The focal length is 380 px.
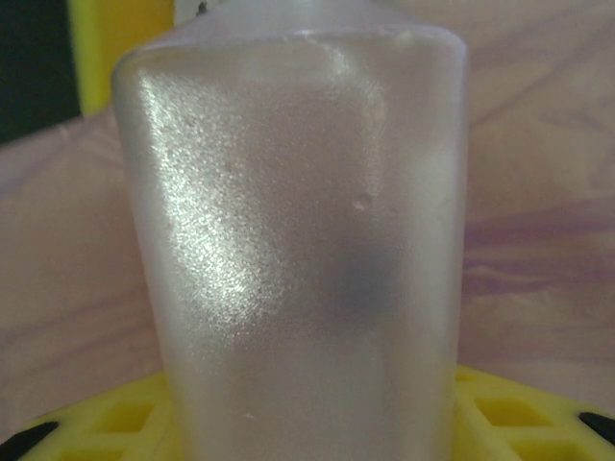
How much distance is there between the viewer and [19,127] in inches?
3.12

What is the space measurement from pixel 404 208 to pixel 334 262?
1.4cm

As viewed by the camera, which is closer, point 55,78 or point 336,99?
point 336,99

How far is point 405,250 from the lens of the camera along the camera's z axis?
2.36 inches

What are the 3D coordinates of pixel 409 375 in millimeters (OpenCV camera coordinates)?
(17, 25, 64)

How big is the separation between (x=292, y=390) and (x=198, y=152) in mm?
42

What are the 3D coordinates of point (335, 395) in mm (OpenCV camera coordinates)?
(4, 28, 63)

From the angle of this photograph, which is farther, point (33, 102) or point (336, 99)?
point (33, 102)

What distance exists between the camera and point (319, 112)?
0.177 feet

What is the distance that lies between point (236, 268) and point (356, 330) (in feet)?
0.072

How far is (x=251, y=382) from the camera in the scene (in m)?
0.063

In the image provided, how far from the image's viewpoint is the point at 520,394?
71 mm

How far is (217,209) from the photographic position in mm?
58

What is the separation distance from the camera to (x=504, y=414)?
0.232 ft

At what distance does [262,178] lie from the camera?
56 millimetres

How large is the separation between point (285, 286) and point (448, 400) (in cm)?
3.9

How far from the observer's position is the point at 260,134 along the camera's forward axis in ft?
0.180

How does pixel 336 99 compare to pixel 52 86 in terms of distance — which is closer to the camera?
pixel 336 99

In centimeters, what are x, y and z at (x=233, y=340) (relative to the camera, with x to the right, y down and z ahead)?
(-1.3, 1.8, 6.1)

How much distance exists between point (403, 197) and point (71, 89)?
0.244 ft
